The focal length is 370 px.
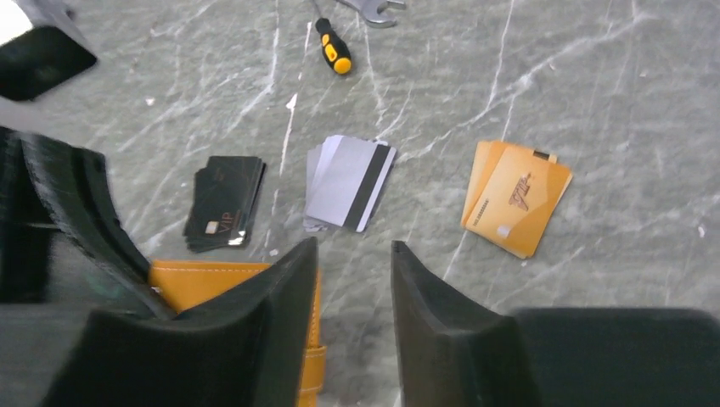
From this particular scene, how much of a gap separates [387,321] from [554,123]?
0.741 ft

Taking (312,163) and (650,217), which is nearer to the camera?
(650,217)

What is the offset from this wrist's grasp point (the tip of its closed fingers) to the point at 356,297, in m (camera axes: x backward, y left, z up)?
(-0.139, 0.002, -0.056)

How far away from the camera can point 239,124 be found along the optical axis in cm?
38.7

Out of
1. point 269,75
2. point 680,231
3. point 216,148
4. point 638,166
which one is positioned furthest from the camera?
point 269,75

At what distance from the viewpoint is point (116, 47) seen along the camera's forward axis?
481mm

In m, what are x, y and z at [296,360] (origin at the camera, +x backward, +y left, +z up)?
(-0.091, 0.017, -0.040)

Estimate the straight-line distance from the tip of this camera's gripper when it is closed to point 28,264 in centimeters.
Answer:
13.9

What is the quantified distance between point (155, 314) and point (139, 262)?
0.029m

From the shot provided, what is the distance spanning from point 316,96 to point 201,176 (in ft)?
0.463

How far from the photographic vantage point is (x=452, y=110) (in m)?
0.351

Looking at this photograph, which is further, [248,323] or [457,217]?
[457,217]

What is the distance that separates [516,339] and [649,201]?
0.326 m

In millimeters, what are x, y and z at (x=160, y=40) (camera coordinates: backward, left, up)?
(-473, 268, 209)

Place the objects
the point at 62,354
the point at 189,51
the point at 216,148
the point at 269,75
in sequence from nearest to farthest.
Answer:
the point at 62,354 → the point at 216,148 → the point at 269,75 → the point at 189,51

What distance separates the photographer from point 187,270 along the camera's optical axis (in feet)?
0.561

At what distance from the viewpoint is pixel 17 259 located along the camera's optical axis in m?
0.150

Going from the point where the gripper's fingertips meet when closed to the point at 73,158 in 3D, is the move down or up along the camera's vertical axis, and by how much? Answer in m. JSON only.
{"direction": "up", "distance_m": 0.039}

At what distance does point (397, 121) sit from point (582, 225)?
0.181 metres

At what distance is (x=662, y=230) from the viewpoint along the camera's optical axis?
0.894 ft

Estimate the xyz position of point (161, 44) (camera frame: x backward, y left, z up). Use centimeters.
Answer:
(-46.9, 26.3, 20.2)

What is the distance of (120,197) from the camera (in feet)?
1.215

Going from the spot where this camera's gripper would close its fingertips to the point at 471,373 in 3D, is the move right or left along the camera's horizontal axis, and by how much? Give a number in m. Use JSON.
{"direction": "right", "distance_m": 0.016}

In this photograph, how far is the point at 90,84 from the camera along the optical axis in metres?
0.457

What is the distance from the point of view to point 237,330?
0.185ft

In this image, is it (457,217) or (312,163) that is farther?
(312,163)

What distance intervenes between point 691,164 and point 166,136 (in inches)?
19.27
